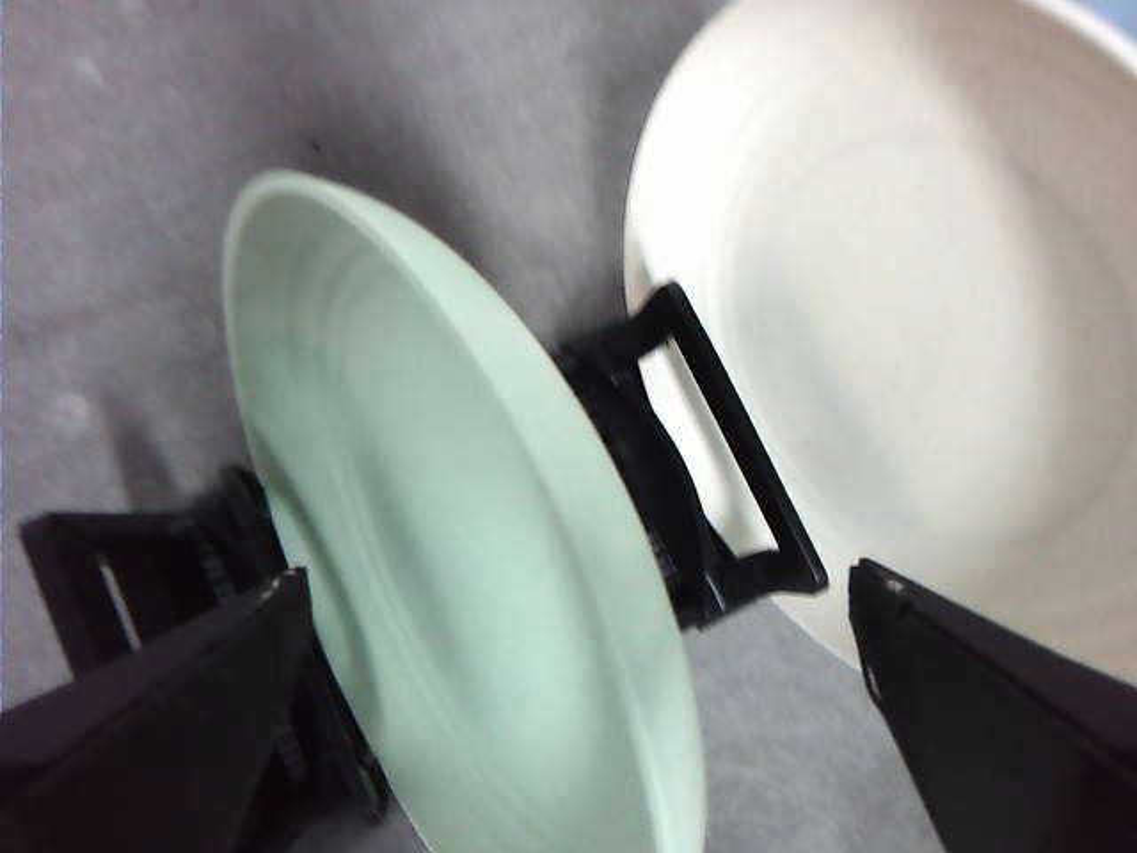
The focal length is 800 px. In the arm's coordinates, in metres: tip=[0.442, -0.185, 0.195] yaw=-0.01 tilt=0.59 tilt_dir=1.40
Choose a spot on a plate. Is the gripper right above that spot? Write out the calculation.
Plate: at (464, 567)
Where the gripper would land: (581, 590)
Offset right in the picture ≈ -0.023 m
Offset up in the picture ≈ 0.008 m
Picture right, in the arm's axes = (cos(yaw), sin(yaw)) = (cos(-0.01), sin(-0.01)) = (1.000, -0.010)
Picture up, in the arm's axes = (-sin(yaw), cos(yaw)) = (0.010, 1.000)
Move = offset right · picture right + offset up · picture up = -0.023 · (1.000, -0.010) + 0.008 · (0.010, 1.000) = (-0.023, 0.008) m
New position = tip + move = (0.442, -0.185) + (-0.023, 0.008) = (0.419, -0.177) m
Length of the move = √((-0.023)² + 0.008²) = 0.024 m
Lined up (within 0.02 m)? 0.024 ≥ 0.02, so no
